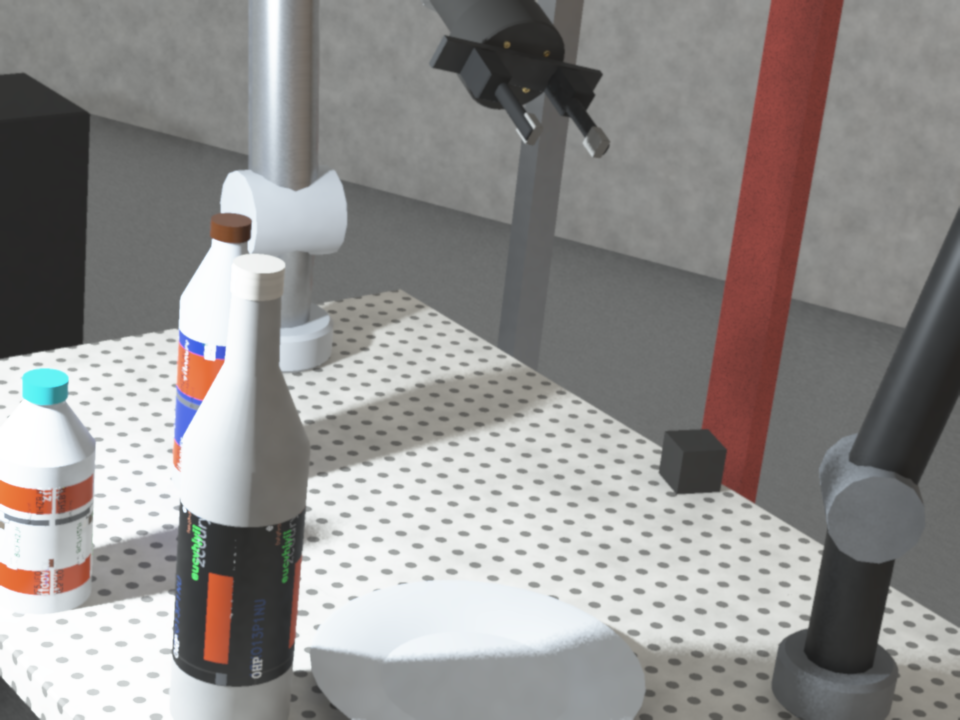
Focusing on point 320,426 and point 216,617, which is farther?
point 320,426

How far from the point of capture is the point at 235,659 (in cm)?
124.4

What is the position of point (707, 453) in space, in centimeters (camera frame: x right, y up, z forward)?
(18.1, -7.4, 163.9)

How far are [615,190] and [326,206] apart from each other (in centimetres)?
313.2

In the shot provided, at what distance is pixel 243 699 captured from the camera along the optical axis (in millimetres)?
1257

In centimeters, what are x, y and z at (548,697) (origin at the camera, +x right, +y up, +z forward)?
(4.5, -22.0, 134.4)

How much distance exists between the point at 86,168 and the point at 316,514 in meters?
2.017

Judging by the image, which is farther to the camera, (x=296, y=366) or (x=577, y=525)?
(x=296, y=366)

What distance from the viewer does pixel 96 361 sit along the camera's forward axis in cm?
176.5

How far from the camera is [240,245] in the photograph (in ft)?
4.922

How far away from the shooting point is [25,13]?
5440 millimetres

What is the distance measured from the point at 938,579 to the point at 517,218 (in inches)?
43.39

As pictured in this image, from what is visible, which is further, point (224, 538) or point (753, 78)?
point (753, 78)

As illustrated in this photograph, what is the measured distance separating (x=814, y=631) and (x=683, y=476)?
1.001ft

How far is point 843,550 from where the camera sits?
4.280 ft

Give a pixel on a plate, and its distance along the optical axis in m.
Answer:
(473, 657), 1.380 m

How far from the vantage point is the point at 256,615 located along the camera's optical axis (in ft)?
4.053

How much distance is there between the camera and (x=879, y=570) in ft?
4.339
